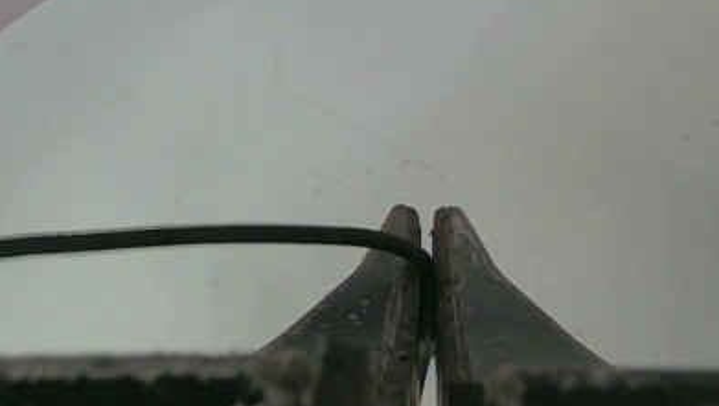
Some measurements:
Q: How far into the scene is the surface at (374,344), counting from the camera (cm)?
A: 8 cm
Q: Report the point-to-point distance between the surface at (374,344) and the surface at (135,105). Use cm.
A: 43 cm
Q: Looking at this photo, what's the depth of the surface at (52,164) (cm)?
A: 48 cm
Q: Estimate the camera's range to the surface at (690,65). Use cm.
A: 36 cm
